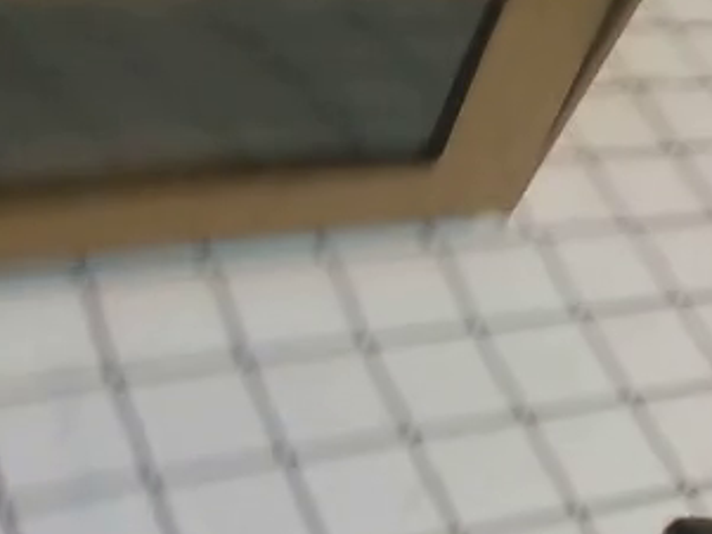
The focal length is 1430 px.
**Question:** Could you estimate how far pixel column 424, row 159 is from the camera in m? Round it. Reply in plain English.
**Answer:** Close to 0.49 metres.

**Question:** What's the camera depth reading for pixel column 128, row 251 in m? Round it. Reply in plain English.
**Answer:** Maybe 0.46 metres.

**Question:** How far from the camera would you say pixel column 424, row 64 is in m? Round it. Reply in plain English.
**Answer:** I'd say 0.46 metres.

**Question:** Using depth, how far is pixel column 422, row 223 from pixel column 583, row 192 in m? Round it. Reply in plain English.
**Answer:** Looks like 0.08 metres.

**Question:** Please report the distance between the lens and pixel column 422, row 223. In m, please. Round it. Reply in plain English.
**Answer:** Roughly 0.51 metres.

**Question:** What is the distance between pixel column 424, row 159 and pixel column 424, row 64, measured point to point in m? Round it. Reply in plain English.
**Answer:** ~0.04 metres

